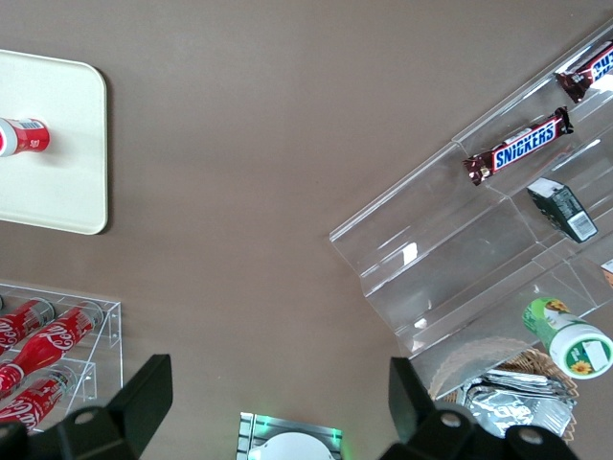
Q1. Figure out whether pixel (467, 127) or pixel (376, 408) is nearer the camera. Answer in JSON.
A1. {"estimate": "pixel (467, 127)"}

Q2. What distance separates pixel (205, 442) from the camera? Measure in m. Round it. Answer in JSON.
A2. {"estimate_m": 0.75}

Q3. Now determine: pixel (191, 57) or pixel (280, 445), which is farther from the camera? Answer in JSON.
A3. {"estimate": "pixel (280, 445)"}

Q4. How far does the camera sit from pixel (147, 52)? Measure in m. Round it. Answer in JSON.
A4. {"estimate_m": 0.54}

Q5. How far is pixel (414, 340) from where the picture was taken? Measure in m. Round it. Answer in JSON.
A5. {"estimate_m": 0.62}

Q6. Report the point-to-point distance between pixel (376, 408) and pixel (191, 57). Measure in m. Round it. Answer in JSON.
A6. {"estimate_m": 0.66}

